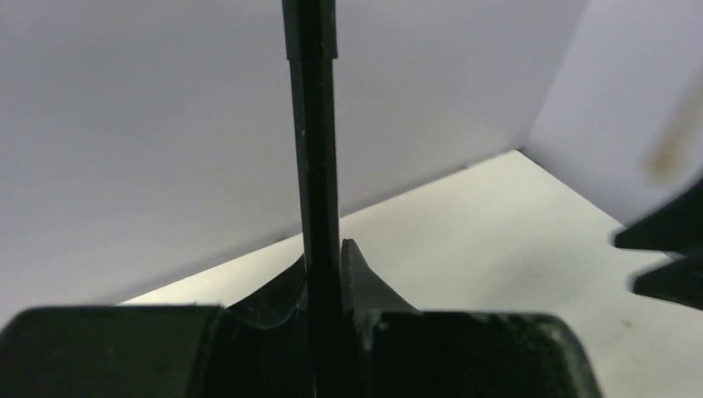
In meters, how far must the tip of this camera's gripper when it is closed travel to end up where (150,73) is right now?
0.332

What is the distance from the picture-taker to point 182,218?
50.3 centimetres

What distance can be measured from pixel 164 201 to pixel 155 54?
0.628ft

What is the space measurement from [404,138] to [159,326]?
627 millimetres

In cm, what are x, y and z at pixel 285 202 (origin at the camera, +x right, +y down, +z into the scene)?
(-10.5, -0.2, 58.9)

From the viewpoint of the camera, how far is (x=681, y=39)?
1.817 ft

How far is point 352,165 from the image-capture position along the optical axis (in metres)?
0.612

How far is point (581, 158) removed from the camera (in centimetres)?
75.7

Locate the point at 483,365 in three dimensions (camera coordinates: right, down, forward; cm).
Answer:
(1.1, 1.4, 3.0)

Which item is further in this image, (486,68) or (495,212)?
(495,212)

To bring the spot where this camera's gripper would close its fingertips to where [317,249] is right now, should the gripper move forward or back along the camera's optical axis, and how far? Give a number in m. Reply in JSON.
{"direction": "back", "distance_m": 0.065}

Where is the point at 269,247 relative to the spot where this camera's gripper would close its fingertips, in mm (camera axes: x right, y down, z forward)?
(-133, 58, 465)

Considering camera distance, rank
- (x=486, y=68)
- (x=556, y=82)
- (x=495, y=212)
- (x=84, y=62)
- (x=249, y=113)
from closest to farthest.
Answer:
(x=84, y=62)
(x=249, y=113)
(x=486, y=68)
(x=495, y=212)
(x=556, y=82)

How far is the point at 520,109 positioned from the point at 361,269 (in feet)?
2.566

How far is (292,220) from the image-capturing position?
623 millimetres

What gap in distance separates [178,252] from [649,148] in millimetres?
822

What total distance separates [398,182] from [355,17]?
33.9cm

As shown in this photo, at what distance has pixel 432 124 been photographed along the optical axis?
25.54 inches

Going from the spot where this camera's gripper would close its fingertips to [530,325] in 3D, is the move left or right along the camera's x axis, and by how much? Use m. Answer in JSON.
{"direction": "right", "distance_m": 0.022}

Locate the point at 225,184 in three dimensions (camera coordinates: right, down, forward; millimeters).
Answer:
(-174, -27, 504)

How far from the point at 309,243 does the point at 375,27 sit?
0.452 metres

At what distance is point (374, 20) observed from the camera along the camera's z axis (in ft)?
1.500

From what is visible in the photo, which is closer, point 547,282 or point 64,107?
point 64,107

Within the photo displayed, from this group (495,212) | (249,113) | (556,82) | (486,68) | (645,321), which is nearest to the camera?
(249,113)

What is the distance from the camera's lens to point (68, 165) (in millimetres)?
382

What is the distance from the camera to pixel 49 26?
0.305m

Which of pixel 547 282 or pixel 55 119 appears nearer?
pixel 55 119
